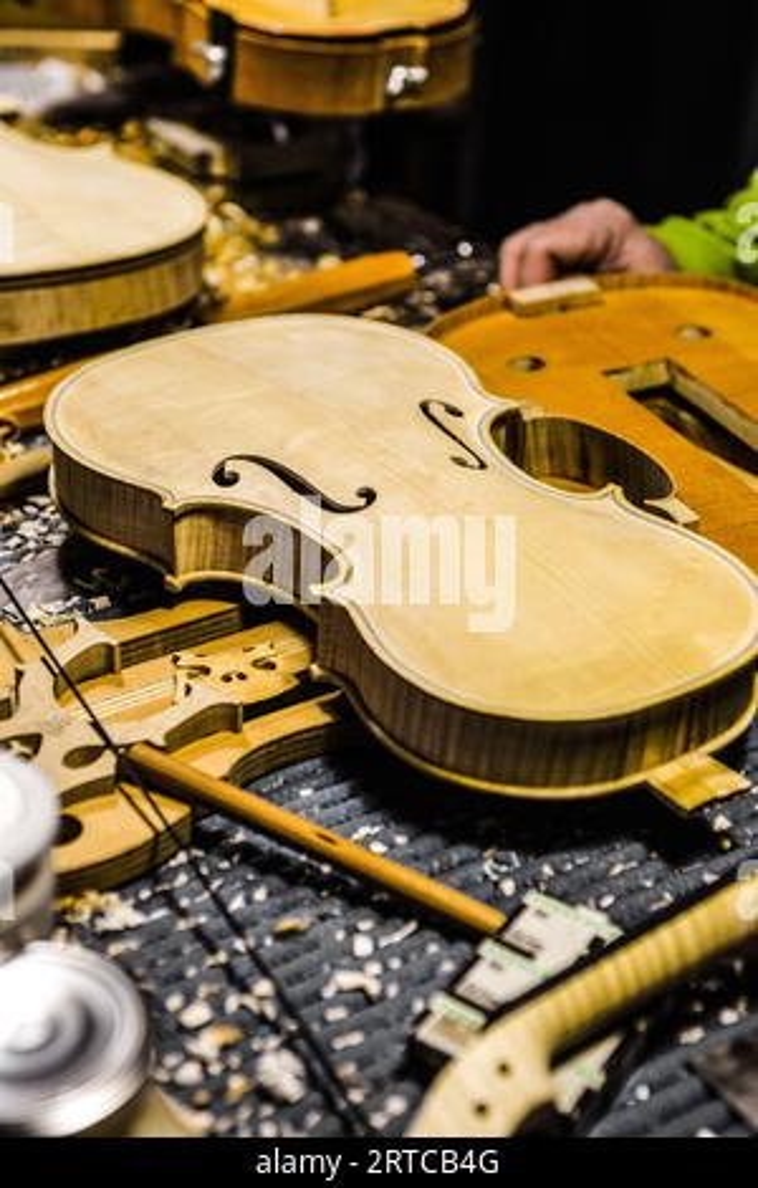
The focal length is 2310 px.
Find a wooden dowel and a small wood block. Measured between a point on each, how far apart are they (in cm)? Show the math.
Wooden dowel: pixel (312, 840), depth ≈ 100.7 cm
Small wood block: pixel (554, 297), depth ≈ 134.7 cm
Gap across the image ≈ 31.0 cm
Depth gap = 134.7 - 100.7 = 34.0 cm
Total distance = √(gap across the image² + depth gap²) = √(31.0² + 34.0²) = 46.0 cm
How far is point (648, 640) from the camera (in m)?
1.03
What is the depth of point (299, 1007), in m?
0.98
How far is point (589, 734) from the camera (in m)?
1.00
